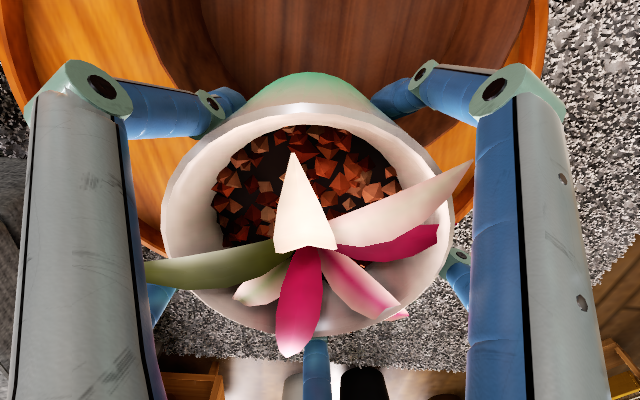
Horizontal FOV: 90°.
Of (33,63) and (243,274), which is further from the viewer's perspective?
(33,63)

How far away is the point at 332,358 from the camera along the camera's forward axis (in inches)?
43.27

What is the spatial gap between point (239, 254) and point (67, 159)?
0.072m

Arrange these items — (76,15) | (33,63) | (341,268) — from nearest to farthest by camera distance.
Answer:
(341,268), (76,15), (33,63)

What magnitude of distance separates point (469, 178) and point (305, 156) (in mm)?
280

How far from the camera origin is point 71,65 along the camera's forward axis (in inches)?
2.42

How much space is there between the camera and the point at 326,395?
147 millimetres

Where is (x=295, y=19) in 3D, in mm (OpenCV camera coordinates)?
(-20, -148, 264)

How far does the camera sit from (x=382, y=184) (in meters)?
0.143

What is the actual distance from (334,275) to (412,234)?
3.8 cm

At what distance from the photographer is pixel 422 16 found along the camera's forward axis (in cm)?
26.2

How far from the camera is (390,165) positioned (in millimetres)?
138

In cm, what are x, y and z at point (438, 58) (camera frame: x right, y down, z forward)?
(10.3, -12.3, 28.0)

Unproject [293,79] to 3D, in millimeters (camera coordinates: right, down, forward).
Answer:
(-14, -62, 166)

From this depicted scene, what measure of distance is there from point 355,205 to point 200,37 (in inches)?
8.32

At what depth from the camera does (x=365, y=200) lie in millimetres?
146

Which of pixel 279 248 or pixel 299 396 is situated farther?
pixel 299 396

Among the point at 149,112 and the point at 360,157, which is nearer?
the point at 149,112

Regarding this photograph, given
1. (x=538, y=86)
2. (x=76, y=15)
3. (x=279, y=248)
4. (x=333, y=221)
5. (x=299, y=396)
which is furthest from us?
(x=299, y=396)

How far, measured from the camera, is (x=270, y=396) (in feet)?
4.142

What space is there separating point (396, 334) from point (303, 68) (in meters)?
0.939

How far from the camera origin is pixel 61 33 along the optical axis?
276 millimetres

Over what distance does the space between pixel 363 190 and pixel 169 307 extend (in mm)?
974
